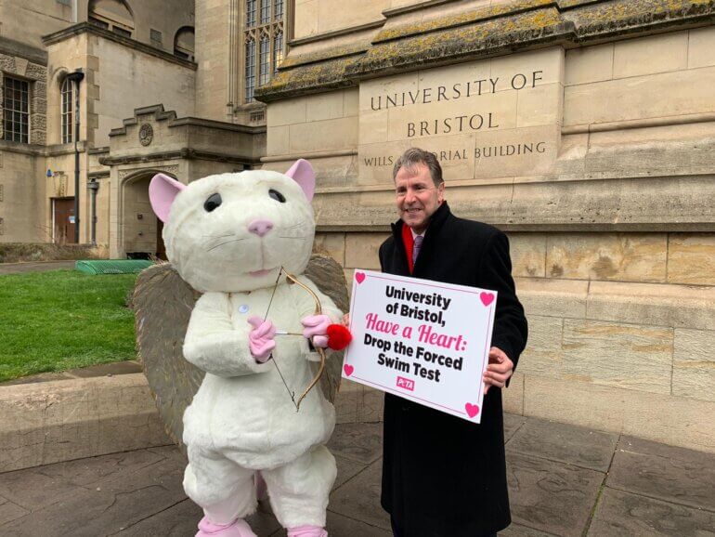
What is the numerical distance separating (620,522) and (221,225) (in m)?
2.87

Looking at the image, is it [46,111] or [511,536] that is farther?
[46,111]

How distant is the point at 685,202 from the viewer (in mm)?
4227

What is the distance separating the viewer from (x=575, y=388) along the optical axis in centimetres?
447

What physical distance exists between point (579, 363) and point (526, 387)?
54 cm

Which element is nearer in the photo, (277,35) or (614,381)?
(614,381)

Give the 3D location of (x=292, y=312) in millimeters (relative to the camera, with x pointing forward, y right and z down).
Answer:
(2479, -318, 218)

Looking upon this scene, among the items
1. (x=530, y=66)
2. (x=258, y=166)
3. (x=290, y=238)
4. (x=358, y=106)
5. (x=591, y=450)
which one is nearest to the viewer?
(x=290, y=238)

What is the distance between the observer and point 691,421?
4012mm

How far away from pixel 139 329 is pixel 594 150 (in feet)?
13.9

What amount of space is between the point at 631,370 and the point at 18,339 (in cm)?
590

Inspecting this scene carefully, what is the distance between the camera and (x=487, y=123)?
518 cm

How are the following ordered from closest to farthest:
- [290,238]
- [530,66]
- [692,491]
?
1. [290,238]
2. [692,491]
3. [530,66]

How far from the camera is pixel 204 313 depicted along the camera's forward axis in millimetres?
2387

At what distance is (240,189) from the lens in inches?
95.3

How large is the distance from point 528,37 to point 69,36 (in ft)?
76.5

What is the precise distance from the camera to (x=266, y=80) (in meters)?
22.5

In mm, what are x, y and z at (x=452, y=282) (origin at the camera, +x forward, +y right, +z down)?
(2121, 402, 61)

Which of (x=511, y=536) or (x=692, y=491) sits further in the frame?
(x=692, y=491)

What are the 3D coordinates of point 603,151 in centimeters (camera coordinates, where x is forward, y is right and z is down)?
(470, 230, -109)

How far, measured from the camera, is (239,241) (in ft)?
7.47

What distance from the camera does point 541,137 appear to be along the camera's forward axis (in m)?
4.90

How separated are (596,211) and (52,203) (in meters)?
24.8
